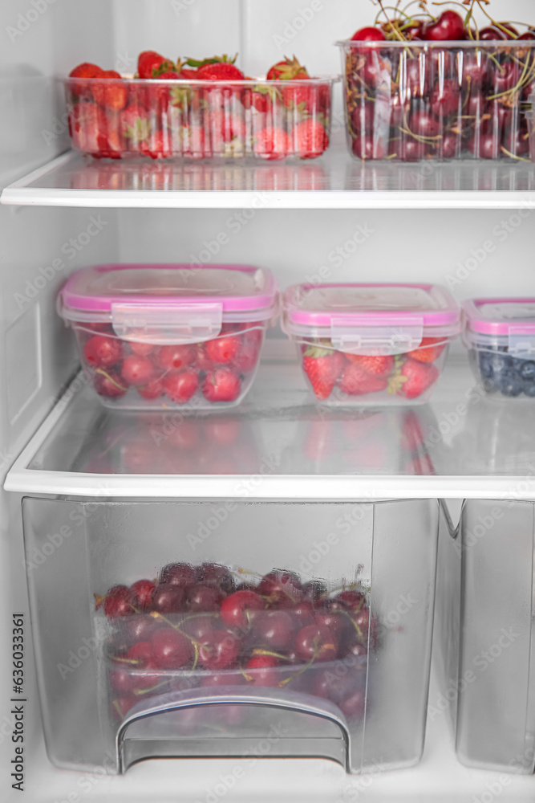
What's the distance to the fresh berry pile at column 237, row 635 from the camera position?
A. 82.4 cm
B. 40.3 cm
A
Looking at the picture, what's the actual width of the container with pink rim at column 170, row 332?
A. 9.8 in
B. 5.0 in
B
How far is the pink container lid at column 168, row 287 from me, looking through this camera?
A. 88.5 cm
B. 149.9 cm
A
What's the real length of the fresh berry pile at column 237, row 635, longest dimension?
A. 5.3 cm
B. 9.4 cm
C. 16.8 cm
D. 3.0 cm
C
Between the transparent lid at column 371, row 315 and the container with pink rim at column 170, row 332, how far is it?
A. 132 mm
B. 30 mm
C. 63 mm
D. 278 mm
A
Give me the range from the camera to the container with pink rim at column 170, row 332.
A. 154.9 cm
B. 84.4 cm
B
